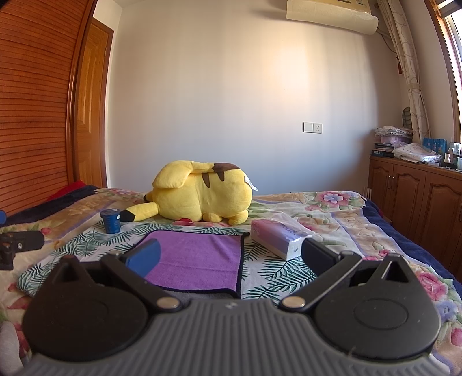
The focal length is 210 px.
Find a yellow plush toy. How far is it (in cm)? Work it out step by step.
Pixel: (195, 191)
Edge pixels: (187, 218), (189, 161)
Apparent size = sqrt((189 - 187)^2 + (218 - 161)^2) = 57 px
Physical size ≈ 21.5 cm
Distance from the camera = focal length * physical size / apparent size = 210 * 21.5 / 57 = 79.2 cm
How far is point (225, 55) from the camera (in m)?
1.59
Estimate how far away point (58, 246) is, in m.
0.48
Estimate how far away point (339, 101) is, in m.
1.58
